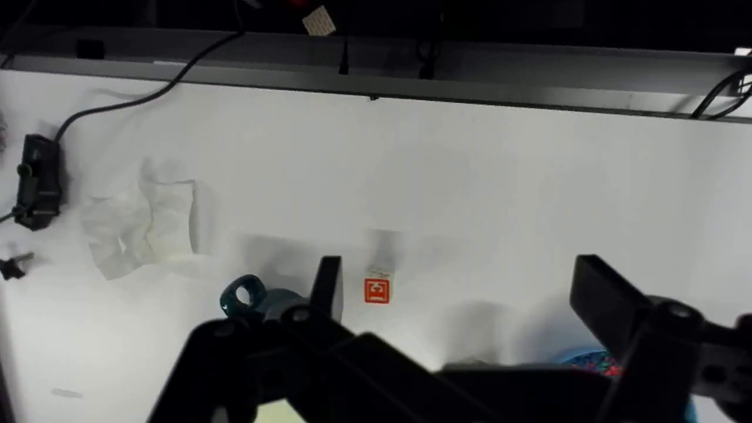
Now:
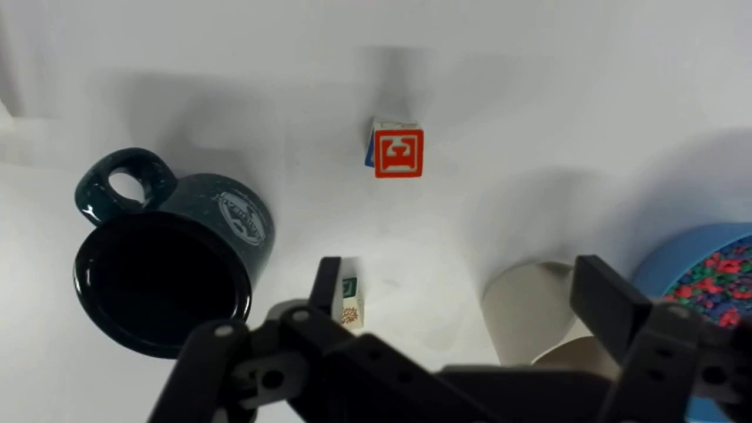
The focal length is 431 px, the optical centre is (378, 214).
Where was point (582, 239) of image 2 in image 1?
[503, 348]
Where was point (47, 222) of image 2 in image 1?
[197, 308]
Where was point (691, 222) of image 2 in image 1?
[574, 344]
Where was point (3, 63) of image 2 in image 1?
[194, 228]
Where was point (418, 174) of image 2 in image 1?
[387, 302]
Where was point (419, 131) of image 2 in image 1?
[387, 280]
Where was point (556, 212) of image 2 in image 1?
[483, 329]
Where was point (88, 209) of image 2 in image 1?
[225, 307]
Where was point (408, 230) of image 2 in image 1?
[392, 331]
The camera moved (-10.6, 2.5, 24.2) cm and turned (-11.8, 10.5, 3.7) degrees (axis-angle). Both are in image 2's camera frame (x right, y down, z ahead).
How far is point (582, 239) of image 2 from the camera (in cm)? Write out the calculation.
In image 1: (503, 348)
Lens distortion: small
Corrected for the turn = (503, 348) rotated by (11.8, -10.5, -3.7) degrees = (422, 247)
Disparity in x = 422 - 582 = -160 px
Pixels from centre = 422 - 378 = 44 px
Depth = (focal length * move right - pixels from centre * move ahead) / disparity = (431 * (-10.6) - 44 * 24.2) / (-160) = (-4568.6 - 1064.8) / (-160) = -5633.4 / (-160) = 35.2 cm
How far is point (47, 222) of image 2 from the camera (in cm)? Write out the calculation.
In image 1: (197, 308)
Lens distortion: small
Corrected for the turn = (197, 308) rotated by (11.8, -10.5, -3.7) degrees = (106, 237)
Disparity in x = 106 - 47 = 59 px
Pixels from centre = 106 - 378 = -272 px
Depth = (focal length * move right - pixels from centre * move ahead) / disparity = (431 * (-10.6) - (-272) * 24.2) / 59 = (-4568.6 - (-6582.4)) / 59 = 2013.8 / 59 = 34.1 cm
